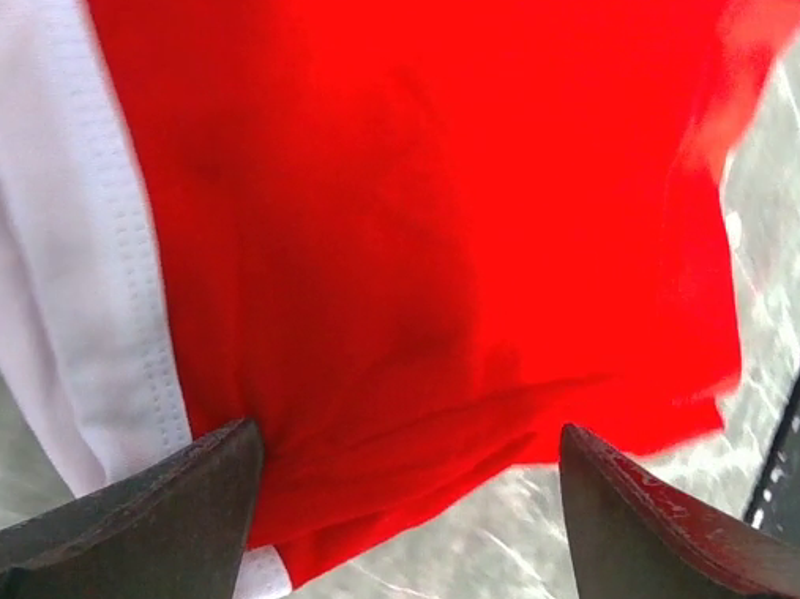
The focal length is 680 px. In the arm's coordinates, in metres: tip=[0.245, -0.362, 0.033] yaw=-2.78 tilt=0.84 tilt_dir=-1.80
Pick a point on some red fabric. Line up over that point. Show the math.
Red fabric: at (433, 145)
Going straight down, the gripper lands at: (378, 422)
Gap right in the image ≈ 0.015 m
Gap up in the image ≈ 0.064 m
Image right, in the arm's axes = (cos(yaw), sin(yaw)) = (cos(-2.78), sin(-2.78)) = (-0.935, -0.354)
Image up, in the arm's axes = (-sin(yaw), cos(yaw)) = (0.354, -0.935)
Move = gap right × image right + gap up × image up = 0.015 × (-0.935, -0.354) + 0.064 × (0.354, -0.935) = (0.009, -0.065) m
Goal = tip + move = (0.245, -0.362) + (0.009, -0.065) = (0.254, -0.427) m
Length of the move = √(0.009² + (-0.065)²) = 0.066 m
Lined up before moving (within 0.02 m)? 0.066 ≥ 0.02, so no
